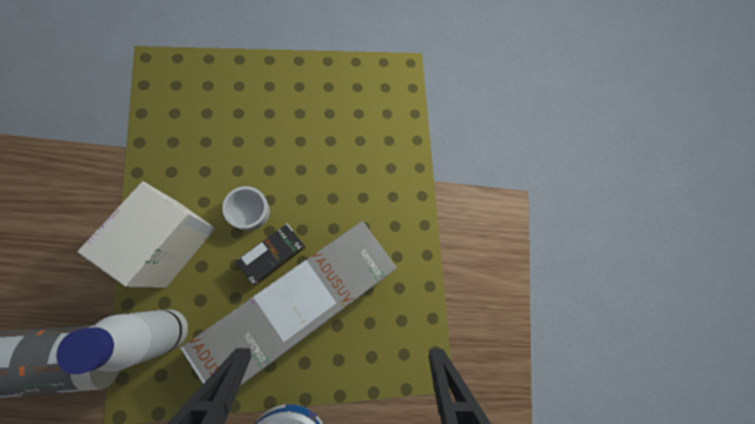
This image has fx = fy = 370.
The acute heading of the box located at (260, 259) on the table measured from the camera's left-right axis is 40°.
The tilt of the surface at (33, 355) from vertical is 73°.
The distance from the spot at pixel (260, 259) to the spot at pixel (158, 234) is 100 mm.
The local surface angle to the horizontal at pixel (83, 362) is 0°.
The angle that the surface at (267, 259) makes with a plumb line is 90°.
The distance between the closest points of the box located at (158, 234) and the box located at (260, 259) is 46 mm.
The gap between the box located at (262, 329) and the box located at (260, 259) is 13 mm.
